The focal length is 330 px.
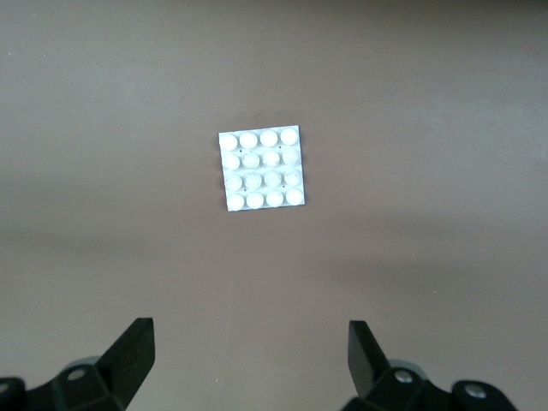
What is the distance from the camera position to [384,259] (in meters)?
0.559

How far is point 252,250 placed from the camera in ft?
1.847

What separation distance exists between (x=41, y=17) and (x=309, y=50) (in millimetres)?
413

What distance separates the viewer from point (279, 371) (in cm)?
60.4

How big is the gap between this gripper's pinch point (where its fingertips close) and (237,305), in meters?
0.437

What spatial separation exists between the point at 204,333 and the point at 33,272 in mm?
320

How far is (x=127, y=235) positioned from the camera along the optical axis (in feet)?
1.852

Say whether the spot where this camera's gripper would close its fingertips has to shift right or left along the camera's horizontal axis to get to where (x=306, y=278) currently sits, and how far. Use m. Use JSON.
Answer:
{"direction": "right", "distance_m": 0.064}

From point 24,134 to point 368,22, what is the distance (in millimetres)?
574

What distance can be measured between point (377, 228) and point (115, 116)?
0.463 m

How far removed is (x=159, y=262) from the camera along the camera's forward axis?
0.572 m

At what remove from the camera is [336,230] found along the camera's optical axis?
0.553 metres

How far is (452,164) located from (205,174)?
0.398m

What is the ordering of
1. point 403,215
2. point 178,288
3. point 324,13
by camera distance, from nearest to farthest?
point 324,13 → point 403,215 → point 178,288

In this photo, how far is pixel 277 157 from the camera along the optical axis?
0.521 meters

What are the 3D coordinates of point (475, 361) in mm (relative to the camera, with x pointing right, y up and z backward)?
(358, -278, -589)

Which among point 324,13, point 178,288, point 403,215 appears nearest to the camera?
point 324,13

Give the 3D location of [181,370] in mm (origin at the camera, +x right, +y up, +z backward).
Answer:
(-175, -303, -610)

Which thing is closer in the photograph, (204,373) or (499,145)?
(499,145)

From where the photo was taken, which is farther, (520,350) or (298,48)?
(520,350)

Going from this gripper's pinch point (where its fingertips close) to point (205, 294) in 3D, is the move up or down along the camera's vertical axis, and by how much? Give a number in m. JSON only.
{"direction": "down", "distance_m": 0.095}

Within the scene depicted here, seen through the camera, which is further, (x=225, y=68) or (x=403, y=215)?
(x=403, y=215)

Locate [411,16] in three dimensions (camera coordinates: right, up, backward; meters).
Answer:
(0.201, 0.283, -0.489)

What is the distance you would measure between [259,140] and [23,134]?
0.388 meters

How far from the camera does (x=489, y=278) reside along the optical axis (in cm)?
56.0

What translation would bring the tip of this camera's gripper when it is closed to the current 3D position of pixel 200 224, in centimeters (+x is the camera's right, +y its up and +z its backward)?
(-11.6, 3.0, -39.4)

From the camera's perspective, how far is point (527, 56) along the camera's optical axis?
0.494 meters
